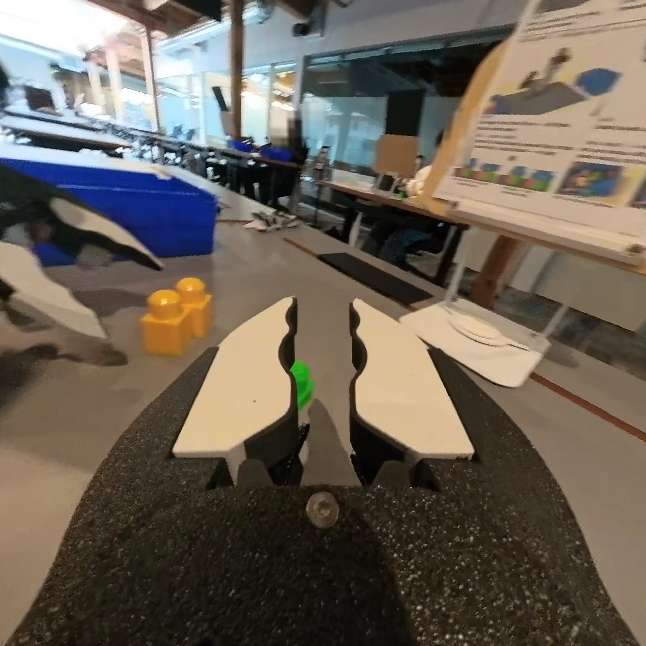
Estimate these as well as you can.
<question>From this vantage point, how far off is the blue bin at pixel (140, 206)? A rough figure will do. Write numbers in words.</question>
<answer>Thirty-nine centimetres</answer>
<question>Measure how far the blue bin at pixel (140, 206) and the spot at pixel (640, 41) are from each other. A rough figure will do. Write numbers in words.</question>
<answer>Sixty-one centimetres</answer>
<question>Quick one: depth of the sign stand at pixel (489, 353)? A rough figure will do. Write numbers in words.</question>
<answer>Thirty-seven centimetres</answer>
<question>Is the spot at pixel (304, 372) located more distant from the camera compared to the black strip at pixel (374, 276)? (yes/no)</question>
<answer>No</answer>
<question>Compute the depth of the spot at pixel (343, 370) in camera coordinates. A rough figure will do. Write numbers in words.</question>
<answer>Twenty-nine centimetres</answer>
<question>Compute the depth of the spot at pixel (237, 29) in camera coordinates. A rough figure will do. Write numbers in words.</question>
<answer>Four hundred six centimetres</answer>
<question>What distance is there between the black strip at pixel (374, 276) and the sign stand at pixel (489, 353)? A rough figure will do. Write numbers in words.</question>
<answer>Twenty-seven centimetres</answer>
